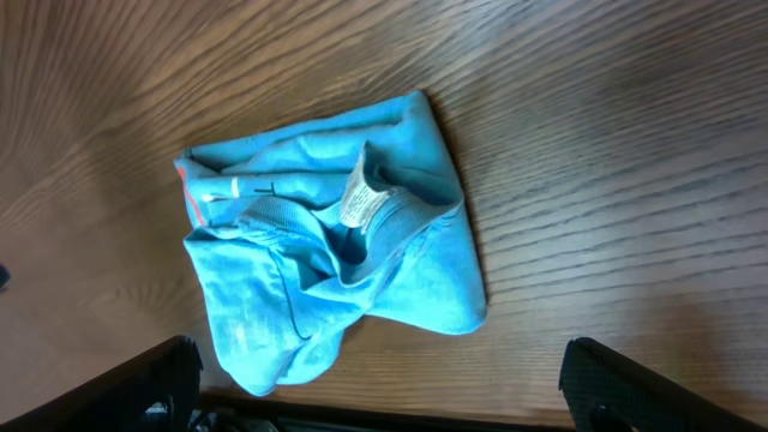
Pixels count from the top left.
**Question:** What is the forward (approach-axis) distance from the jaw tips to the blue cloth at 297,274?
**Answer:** Estimated 12.6cm.

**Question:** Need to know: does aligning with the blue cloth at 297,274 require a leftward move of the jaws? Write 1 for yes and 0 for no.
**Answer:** 1

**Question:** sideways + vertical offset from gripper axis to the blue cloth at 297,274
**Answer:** Move 5.1cm left and 5.9cm down.

